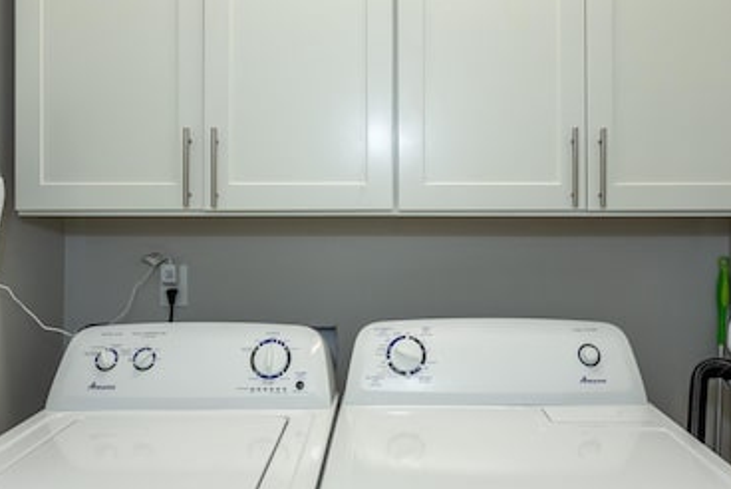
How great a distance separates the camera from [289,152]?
1.50 m

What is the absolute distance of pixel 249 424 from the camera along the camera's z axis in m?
1.34

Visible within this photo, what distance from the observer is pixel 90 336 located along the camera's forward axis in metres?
1.55

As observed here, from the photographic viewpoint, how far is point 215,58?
58.4 inches

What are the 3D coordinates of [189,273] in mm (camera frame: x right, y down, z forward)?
(-496, 81, 1879)

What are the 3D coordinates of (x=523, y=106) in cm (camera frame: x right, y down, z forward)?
(37, -32, 146)

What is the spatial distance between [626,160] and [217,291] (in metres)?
1.16

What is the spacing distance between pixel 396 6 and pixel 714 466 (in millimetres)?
1128

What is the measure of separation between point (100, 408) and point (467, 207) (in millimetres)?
923

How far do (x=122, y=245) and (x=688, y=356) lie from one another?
1.66m

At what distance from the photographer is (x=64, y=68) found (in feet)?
4.95

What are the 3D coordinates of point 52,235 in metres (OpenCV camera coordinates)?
(-0.85, -0.03, 1.83)

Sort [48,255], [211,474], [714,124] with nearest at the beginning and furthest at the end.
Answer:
[211,474] → [714,124] → [48,255]

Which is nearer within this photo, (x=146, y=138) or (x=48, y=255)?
(x=146, y=138)

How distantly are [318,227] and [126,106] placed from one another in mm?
611

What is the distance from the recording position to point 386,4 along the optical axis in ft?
4.79

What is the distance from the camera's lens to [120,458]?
118 cm

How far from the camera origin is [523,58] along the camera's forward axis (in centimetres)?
146

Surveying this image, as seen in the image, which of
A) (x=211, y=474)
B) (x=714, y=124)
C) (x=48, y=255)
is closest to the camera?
(x=211, y=474)

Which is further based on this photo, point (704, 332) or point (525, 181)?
point (704, 332)

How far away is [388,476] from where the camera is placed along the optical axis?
1.05 meters

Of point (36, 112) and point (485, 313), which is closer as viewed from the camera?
point (36, 112)

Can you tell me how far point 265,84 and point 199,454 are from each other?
31.7 inches
